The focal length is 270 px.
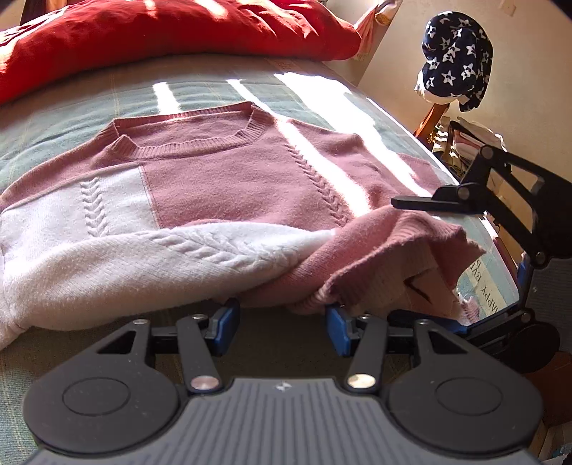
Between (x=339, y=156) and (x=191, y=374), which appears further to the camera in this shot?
(x=339, y=156)

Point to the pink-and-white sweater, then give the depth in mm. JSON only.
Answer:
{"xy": [228, 193], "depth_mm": 245}

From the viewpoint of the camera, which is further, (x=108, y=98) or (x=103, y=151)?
(x=108, y=98)

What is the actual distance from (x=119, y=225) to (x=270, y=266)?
143 mm

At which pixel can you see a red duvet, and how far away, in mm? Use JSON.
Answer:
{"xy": [161, 32], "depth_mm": 364}

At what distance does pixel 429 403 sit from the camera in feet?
0.156

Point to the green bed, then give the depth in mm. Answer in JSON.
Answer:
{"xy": [89, 104], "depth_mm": 289}

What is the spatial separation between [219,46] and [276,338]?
59.4 cm

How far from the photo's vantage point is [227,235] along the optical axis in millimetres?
150

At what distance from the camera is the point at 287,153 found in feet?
1.038

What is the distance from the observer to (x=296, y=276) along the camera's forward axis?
0.473 ft

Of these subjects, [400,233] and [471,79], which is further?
[471,79]

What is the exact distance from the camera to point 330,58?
669 mm

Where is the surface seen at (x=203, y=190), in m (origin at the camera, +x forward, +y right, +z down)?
(0.239, -0.074, -0.048)

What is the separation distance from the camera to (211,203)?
0.233m

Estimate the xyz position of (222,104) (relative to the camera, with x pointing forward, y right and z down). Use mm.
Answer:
(354, -90, -203)

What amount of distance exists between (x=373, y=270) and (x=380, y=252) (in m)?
0.012

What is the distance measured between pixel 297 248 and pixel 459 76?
939 millimetres

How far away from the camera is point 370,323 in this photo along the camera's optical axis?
101 mm

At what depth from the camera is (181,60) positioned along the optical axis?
43.0 centimetres
